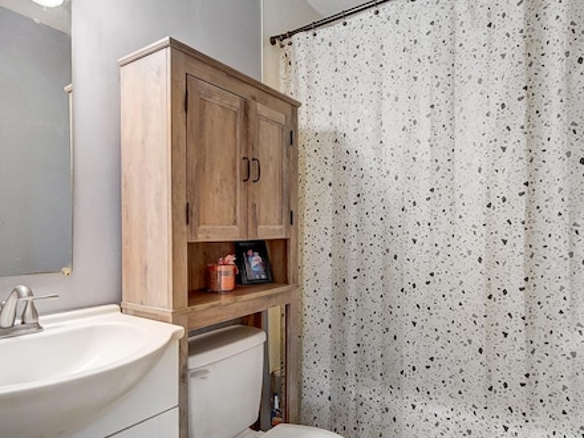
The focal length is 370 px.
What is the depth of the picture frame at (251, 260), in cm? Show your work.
Edge pixels: (253, 241), (253, 284)
True size ≈ 20.3 cm
Size in pixels = 284 - 241 = 43 px
Depth = focal length × true size / size in pixels = 370 × 20.3 / 43 = 174.7 cm
